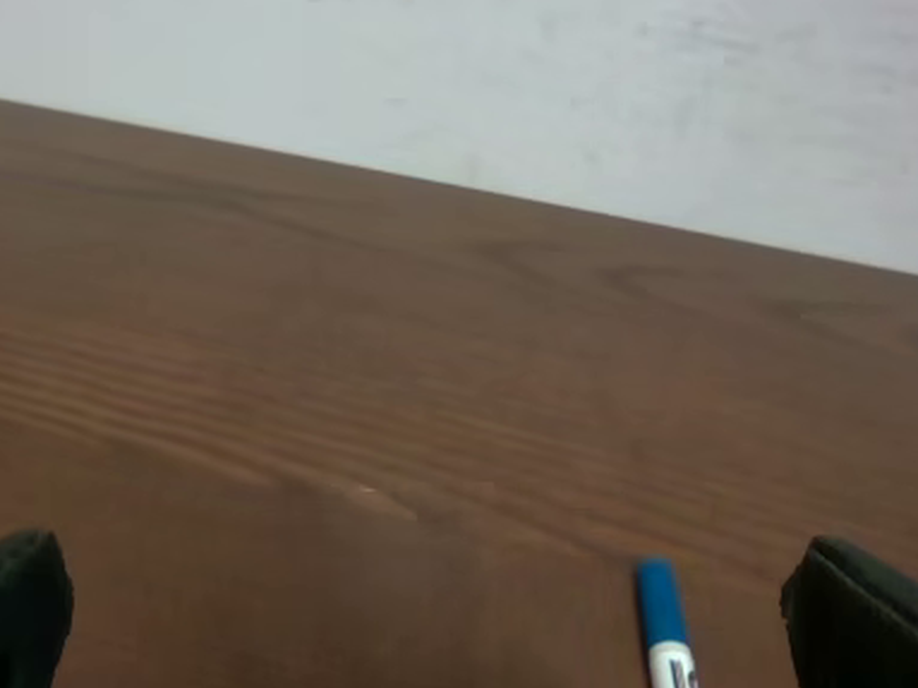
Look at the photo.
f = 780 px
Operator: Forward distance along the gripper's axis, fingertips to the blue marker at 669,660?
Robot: 4.5 in.
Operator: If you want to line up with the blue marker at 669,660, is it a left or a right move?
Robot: Right.
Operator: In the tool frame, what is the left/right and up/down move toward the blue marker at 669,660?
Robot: Right by 3.3 in, down by 6.1 in.
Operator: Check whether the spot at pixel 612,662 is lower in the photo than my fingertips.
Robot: Yes.
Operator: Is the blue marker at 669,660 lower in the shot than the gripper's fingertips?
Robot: Yes.
